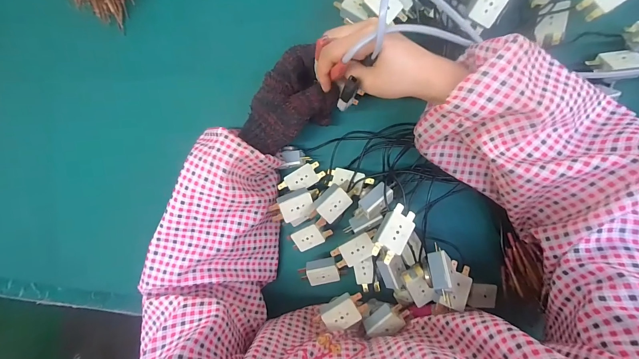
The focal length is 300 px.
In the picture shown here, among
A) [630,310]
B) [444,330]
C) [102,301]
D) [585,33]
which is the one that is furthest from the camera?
[102,301]

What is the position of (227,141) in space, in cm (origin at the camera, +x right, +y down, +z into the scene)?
(-9.8, -4.1, 32.0)

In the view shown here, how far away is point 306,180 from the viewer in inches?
14.82

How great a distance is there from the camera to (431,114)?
0.28 metres

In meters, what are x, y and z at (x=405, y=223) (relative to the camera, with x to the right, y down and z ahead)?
(0.088, 0.045, 0.307)

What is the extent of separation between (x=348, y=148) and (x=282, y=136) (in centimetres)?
9.6

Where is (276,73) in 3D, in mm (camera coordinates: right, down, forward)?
(-47, -117, 331)

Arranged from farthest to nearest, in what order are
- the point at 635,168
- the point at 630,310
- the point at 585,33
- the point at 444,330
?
1. the point at 585,33
2. the point at 444,330
3. the point at 635,168
4. the point at 630,310

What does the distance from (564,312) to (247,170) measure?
1.091ft

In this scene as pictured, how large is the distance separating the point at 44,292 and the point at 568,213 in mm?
691

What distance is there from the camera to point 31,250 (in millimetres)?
468

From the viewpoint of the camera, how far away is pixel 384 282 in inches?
13.93

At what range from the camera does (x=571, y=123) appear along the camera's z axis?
0.27m

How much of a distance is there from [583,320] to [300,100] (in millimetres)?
316

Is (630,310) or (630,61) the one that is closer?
(630,310)

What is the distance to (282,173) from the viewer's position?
0.40 meters

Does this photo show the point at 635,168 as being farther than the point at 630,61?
No

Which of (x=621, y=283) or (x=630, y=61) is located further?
(x=630, y=61)

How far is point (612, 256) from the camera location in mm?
241

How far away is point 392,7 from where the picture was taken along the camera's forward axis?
0.33 metres

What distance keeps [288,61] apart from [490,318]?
318mm

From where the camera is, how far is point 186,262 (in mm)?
326

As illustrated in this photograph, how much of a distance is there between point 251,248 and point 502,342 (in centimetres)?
26.8
